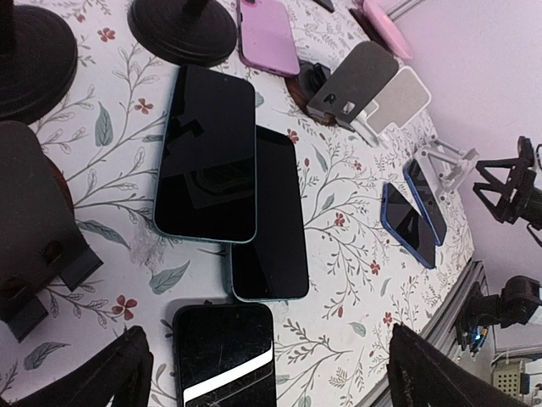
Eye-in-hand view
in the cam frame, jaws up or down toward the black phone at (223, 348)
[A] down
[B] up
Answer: [A] down
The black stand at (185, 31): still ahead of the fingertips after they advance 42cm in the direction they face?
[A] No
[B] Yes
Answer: [A] No
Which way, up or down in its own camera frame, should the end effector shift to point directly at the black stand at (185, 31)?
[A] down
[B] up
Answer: [B] up
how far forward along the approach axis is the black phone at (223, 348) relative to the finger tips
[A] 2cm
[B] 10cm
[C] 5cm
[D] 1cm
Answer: [C] 5cm
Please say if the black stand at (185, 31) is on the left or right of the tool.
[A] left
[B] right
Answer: [A] left
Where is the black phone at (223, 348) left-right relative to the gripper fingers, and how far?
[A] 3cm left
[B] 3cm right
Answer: [A] 3cm left
